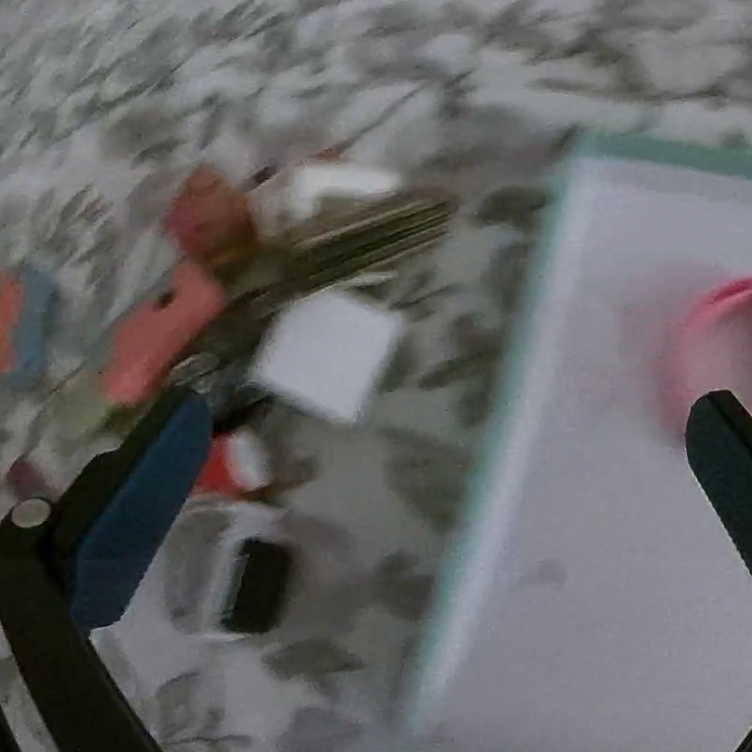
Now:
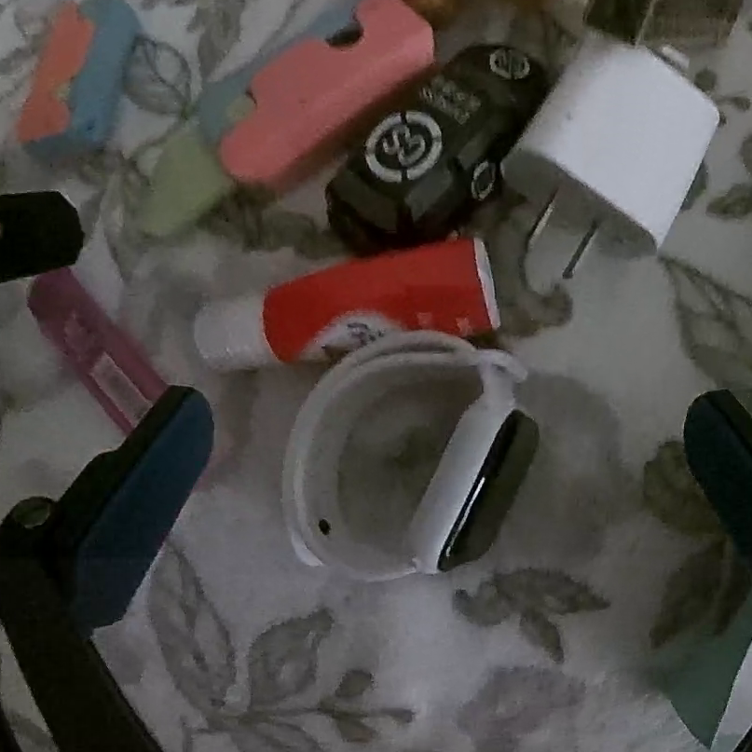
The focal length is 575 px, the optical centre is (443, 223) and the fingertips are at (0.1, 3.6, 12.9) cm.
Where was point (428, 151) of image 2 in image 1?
[209, 377]
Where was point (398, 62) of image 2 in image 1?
[198, 313]
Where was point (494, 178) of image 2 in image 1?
[252, 391]
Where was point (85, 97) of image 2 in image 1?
[23, 341]
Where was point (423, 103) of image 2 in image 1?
[205, 346]
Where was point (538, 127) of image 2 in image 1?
[257, 361]
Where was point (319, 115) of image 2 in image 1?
[154, 356]
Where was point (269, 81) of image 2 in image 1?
[123, 335]
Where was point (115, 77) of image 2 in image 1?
[41, 326]
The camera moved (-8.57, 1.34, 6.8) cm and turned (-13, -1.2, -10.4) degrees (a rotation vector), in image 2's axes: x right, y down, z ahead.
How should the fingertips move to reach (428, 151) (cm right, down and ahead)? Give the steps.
Same point in image 1: (209, 377)
Lens distortion: too large to triangulate
Depth ≈ 13.3 cm
Right of the camera = (x - centre x) * depth / focal length = (428 - 443) * 13.3 / 575 = -0.3 cm
Down from the camera = (y - centre y) * depth / focal length = (151 - 223) * 13.3 / 575 = -1.7 cm
Offset = (right, down, depth) - fingertips = (-0.3, -1.7, 13.3) - (0.1, 3.6, 12.9) = (-0.4, -5.3, 0.4) cm
If I closed now, would that point be between the fingertips? no
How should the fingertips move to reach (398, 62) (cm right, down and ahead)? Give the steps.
Same point in image 1: (198, 313)
Lens distortion: too large to triangulate
Depth ≈ 15.4 cm
Right of the camera = (x - centre x) * depth / focal length = (398 - 443) * 15.4 / 575 = -1.2 cm
Down from the camera = (y - centre y) * depth / focal length = (62 - 223) * 15.4 / 575 = -4.3 cm
Offset = (right, down, depth) - fingertips = (-1.2, -4.3, 15.4) - (0.1, 3.6, 12.9) = (-1.3, -7.9, 2.5) cm
If I closed now, would that point be between the fingertips? no
